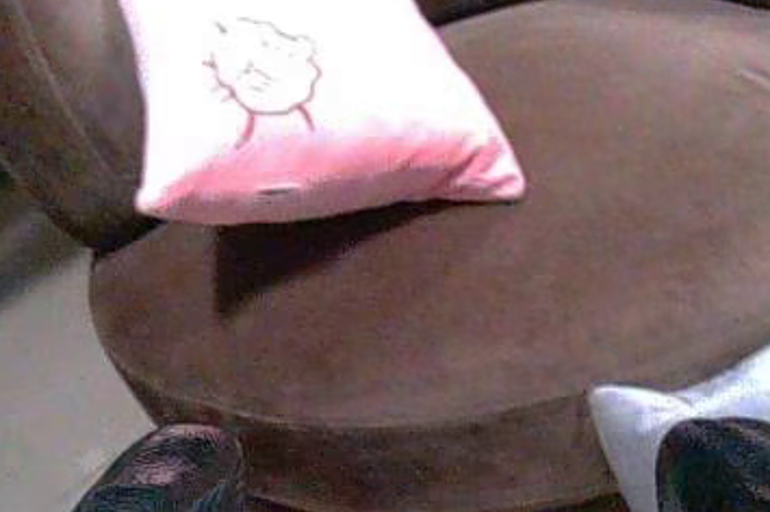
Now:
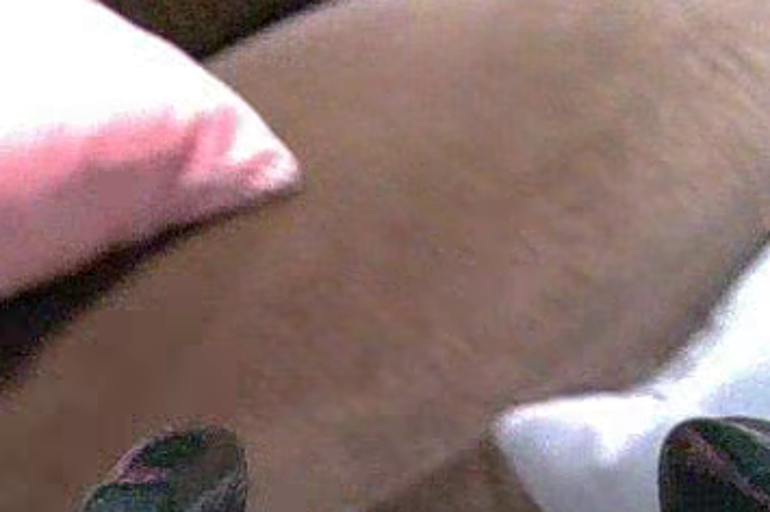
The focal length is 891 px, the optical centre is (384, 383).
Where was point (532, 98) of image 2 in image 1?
[686, 187]
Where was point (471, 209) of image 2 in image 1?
[621, 255]
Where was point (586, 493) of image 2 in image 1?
[625, 442]
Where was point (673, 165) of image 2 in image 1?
[751, 267]
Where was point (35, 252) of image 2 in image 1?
[358, 201]
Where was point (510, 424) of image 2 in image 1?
[598, 390]
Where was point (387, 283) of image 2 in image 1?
[557, 285]
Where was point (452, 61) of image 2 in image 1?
[646, 132]
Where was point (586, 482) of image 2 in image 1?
[627, 436]
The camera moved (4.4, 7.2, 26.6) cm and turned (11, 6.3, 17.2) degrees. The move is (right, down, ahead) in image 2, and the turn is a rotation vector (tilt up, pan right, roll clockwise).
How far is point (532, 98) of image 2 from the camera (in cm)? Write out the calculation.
Match in image 1: (686, 187)
Lens distortion: small
Without the rotation = (686, 187) rotated by (-11, -6.3, -17.2) degrees = (532, 300)
Parallax in y = 300 - 98 = 202 px
Pixels from centre = 300 - 383 = -83 px
Depth = (focal length * move down - pixels from centre * move ahead) / parallax = (891 * 7.2 - (-83) * 26.6) / 202 = (6415.2 - (-2207.8)) / 202 = 8623 / 202 = 42.7 cm
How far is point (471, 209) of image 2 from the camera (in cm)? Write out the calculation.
Match in image 1: (621, 255)
Lens distortion: small
Without the rotation = (621, 255) rotated by (-11, -6.3, -17.2) degrees = (496, 378)
Parallax in y = 378 - 209 = 169 px
Pixels from centre = 378 - 383 = -5 px
Depth = (focal length * move down - pixels from centre * move ahead) / parallax = (891 * 7.2 - (-5) * 26.6) / 169 = (6415.2 - (-133)) / 169 = 6548.2 / 169 = 38.7 cm
